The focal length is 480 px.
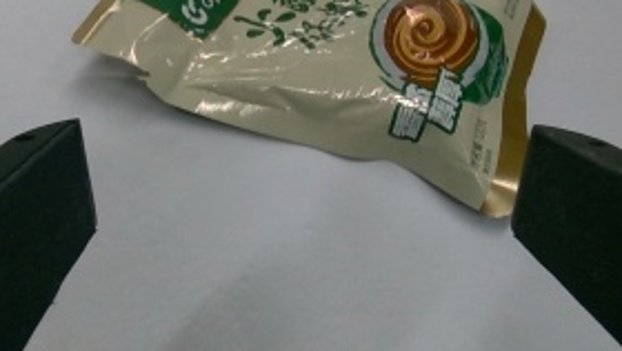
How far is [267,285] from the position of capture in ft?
0.492

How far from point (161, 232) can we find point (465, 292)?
0.099 meters

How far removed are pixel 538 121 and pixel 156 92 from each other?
0.490 feet

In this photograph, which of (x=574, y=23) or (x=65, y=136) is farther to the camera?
(x=574, y=23)

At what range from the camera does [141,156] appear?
0.566ft

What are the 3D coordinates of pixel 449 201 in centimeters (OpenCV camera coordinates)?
(4.8, 0.9, 17.3)

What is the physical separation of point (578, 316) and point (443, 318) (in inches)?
1.63

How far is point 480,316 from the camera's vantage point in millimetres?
151

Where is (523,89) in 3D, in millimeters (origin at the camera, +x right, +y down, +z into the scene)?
(86, -35, 201)

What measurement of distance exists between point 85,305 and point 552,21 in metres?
0.230

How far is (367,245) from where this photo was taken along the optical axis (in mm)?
161

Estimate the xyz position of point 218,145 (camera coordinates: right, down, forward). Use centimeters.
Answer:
(-3.5, -1.1, 17.8)

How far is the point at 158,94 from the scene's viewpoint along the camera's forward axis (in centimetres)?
18.0

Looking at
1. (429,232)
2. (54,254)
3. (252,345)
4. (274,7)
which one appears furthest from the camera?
(274,7)

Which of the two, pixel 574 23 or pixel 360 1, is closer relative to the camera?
pixel 360 1

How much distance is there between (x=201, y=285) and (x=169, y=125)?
6.6cm

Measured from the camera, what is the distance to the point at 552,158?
92 mm

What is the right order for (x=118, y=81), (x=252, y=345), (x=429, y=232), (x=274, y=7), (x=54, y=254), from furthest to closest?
(x=274, y=7)
(x=118, y=81)
(x=429, y=232)
(x=252, y=345)
(x=54, y=254)

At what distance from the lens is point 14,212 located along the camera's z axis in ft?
0.228

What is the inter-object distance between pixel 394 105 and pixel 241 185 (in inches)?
2.41

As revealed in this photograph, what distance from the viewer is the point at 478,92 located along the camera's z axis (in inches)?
7.11

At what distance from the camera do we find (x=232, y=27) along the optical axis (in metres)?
0.205

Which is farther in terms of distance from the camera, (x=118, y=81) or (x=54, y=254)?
(x=118, y=81)
